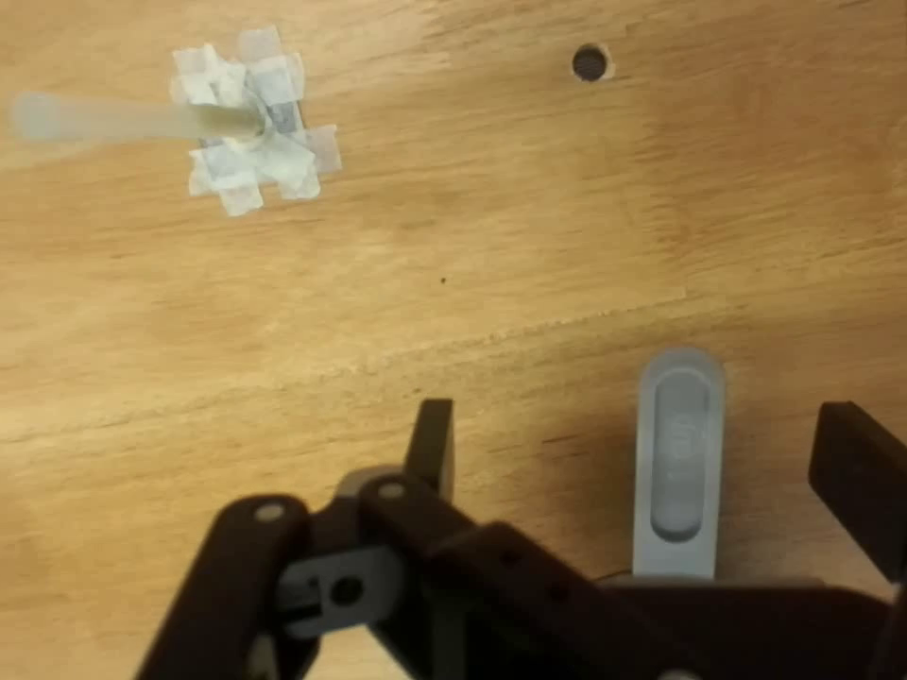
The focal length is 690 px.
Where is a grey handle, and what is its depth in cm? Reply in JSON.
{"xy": [679, 453], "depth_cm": 15.8}
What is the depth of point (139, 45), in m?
0.202
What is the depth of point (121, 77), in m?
0.205
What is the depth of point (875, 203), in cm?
19.2
